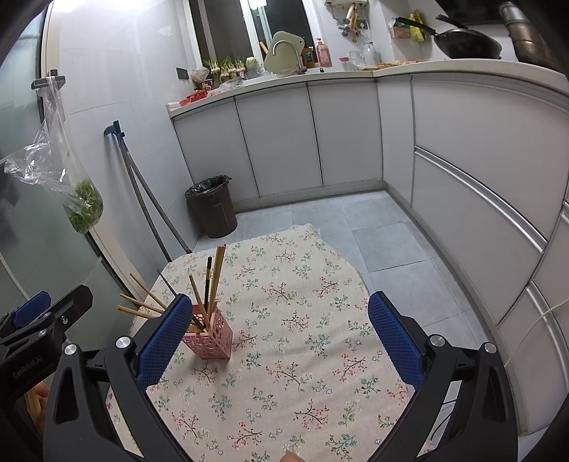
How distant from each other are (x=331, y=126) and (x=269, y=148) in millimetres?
388

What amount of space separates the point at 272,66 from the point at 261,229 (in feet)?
3.824

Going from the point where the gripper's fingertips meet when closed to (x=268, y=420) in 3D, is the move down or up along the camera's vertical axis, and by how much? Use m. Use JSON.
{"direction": "down", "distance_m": 0.270}

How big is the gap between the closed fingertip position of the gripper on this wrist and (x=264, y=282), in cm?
41.1

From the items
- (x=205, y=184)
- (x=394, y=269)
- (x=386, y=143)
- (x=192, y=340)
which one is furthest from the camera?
(x=205, y=184)

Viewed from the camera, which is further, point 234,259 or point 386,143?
point 386,143

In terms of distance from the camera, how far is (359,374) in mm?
303

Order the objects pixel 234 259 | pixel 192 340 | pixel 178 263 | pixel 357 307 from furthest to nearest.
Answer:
1. pixel 178 263
2. pixel 234 259
3. pixel 357 307
4. pixel 192 340

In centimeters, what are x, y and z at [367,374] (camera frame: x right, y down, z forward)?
(14.9, 24.0, 30.0)

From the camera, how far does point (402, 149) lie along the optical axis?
93.1 centimetres

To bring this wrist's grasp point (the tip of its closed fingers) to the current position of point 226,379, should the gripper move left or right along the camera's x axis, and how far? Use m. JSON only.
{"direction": "left", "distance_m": 0.103}

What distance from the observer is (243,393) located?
316 millimetres

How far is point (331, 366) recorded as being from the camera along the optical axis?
0.330 metres

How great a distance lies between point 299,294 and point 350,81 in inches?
45.66

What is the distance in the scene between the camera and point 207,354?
374 millimetres

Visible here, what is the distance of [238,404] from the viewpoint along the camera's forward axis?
297 millimetres

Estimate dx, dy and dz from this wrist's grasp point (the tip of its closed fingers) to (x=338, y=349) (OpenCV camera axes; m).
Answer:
(0.103, 0.173, 0.222)

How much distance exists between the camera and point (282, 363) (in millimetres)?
355

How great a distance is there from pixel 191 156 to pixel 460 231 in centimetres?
144.8

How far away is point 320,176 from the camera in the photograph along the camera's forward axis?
1.315m

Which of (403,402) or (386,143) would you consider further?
(386,143)

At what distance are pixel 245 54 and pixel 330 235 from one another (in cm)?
161.7

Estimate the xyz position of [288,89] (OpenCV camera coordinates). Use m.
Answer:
(0.046, -0.799, 1.012)

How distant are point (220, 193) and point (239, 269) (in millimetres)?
679

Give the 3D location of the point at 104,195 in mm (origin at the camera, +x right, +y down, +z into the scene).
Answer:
(-634, -140, 589)

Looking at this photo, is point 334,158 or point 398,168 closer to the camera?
point 398,168

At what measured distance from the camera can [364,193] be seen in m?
1.373
